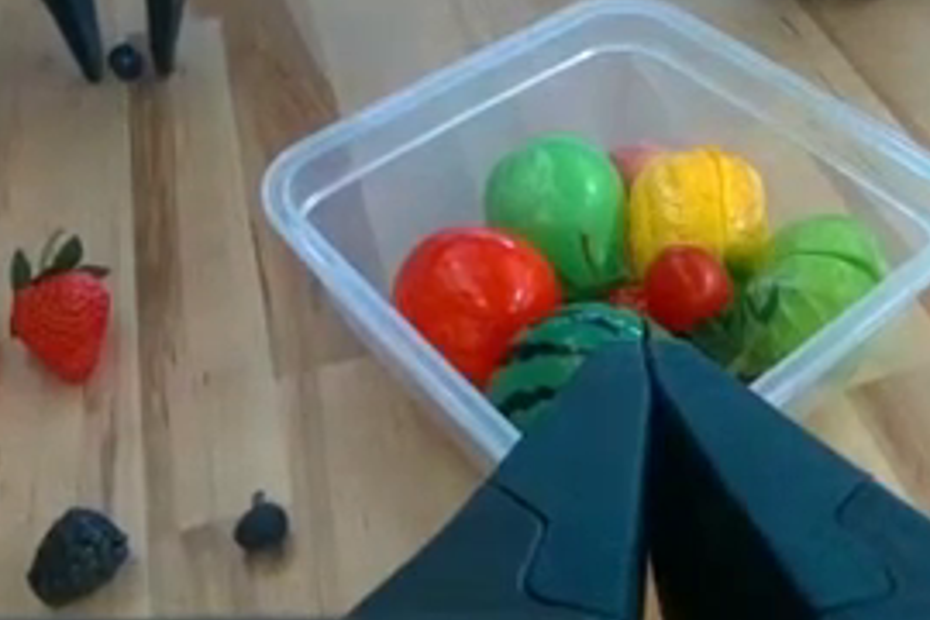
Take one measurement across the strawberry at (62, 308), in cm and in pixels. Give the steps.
Physical size: about 3.1 cm
Opposite edges: (12, 308), (108, 308)
Size in pixels = 108 - 12 = 96 px
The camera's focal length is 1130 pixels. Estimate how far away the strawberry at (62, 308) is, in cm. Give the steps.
Depth = focal length * physical size / size in pixels = 1130 * 3.1 / 96 = 36.5 cm
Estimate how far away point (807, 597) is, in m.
0.061
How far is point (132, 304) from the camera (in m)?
0.404
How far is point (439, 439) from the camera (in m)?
0.359
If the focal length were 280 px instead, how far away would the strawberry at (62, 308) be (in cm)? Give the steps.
Depth = focal length * physical size / size in pixels = 280 * 3.1 / 96 = 9.0 cm
